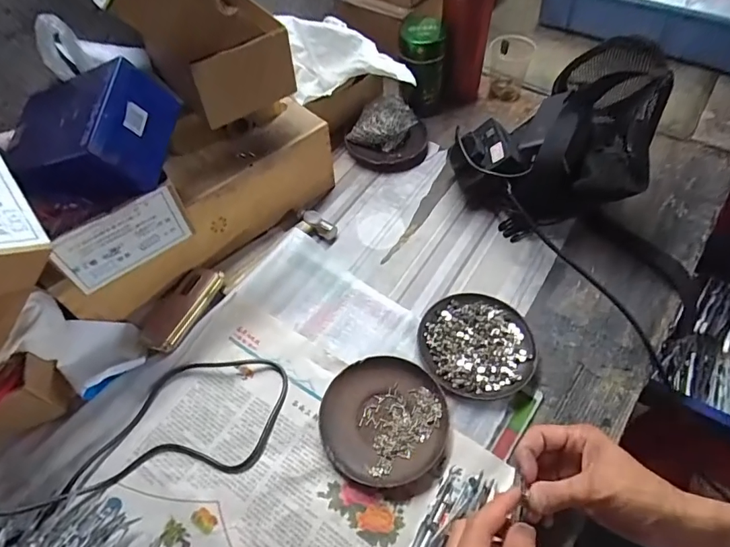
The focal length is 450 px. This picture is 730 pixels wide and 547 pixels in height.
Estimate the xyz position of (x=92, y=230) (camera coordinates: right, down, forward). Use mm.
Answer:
(-222, -35, 369)

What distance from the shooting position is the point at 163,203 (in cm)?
39.8

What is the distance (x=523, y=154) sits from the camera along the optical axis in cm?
52.4

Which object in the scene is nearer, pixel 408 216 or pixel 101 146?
pixel 101 146

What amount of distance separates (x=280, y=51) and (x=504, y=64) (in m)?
0.401

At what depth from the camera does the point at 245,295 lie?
1.595 ft

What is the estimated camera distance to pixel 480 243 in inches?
21.77

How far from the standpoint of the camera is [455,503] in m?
0.386

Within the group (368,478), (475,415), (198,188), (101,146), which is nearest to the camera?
(101,146)

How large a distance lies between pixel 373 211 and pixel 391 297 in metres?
0.131

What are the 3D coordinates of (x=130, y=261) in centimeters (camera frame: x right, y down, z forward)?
(-21.6, -1.1, 41.6)

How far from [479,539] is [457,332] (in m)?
0.206

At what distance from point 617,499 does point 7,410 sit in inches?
20.31

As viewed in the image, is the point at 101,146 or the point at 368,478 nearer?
the point at 101,146

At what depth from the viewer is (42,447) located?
1.405ft

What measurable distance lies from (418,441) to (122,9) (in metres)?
0.498

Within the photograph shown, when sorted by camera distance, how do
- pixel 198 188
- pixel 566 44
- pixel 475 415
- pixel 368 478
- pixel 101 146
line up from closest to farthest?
pixel 101 146 → pixel 368 478 → pixel 475 415 → pixel 198 188 → pixel 566 44

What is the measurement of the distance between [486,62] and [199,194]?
0.509 metres

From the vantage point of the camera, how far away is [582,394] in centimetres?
44.0

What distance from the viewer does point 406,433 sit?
0.417m

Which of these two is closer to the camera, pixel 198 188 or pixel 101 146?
pixel 101 146

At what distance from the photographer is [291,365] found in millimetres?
470

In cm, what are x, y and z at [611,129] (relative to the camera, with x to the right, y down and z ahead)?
(32.6, -19.1, 60.1)
